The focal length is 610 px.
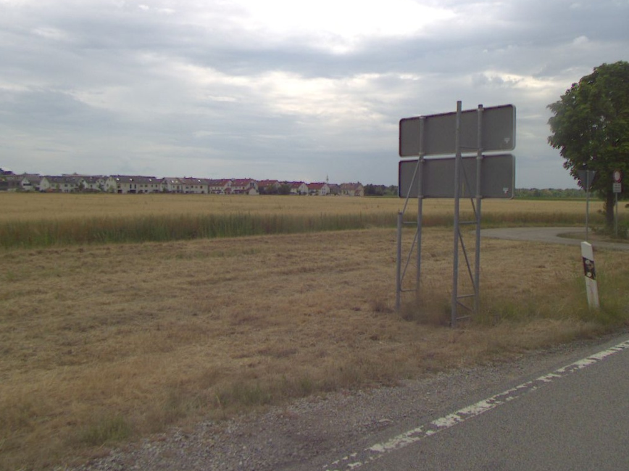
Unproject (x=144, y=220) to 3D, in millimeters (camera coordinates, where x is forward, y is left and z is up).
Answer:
(21989, 6158, 521)

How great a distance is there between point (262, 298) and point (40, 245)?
1035cm

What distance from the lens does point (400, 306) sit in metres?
8.98

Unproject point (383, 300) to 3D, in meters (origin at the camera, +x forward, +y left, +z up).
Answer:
(9.40, -1.04, -0.95)

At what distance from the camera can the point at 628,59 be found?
1168 inches

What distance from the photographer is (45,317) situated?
8420 millimetres

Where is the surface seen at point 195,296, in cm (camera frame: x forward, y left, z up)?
(1028, 201, -97)

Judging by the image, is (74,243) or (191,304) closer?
(191,304)

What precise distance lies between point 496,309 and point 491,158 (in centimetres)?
206

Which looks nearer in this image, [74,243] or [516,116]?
[516,116]

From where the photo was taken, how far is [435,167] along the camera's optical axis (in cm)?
936

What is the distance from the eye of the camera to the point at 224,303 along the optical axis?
9.73 meters

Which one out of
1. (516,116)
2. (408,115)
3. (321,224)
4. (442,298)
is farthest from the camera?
(321,224)

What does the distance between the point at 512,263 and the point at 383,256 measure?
340 cm

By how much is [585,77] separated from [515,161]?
2658 cm

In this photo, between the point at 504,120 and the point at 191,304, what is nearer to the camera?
the point at 504,120

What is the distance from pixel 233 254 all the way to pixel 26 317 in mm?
8298

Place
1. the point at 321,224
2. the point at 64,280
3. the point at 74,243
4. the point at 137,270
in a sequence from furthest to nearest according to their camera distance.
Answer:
the point at 321,224
the point at 74,243
the point at 137,270
the point at 64,280

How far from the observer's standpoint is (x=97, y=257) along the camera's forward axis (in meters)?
15.5

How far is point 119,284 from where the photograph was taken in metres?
11.2

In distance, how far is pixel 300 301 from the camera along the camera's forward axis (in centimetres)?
1000

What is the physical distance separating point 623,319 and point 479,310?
1736 millimetres

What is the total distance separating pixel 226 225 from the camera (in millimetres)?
25030
